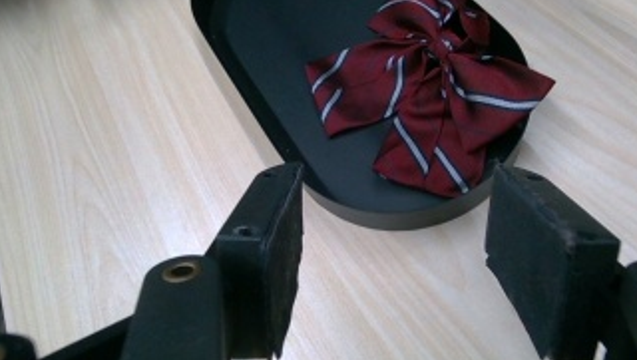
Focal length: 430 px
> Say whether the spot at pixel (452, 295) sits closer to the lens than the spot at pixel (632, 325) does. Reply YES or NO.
NO.
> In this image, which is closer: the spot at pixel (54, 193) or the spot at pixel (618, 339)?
The spot at pixel (618, 339).
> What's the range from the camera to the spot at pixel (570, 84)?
10.0 inches.
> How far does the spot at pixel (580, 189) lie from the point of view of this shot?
8.9 inches.
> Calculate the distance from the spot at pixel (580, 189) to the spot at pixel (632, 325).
7.7 inches.
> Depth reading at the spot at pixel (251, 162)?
11.4 inches.
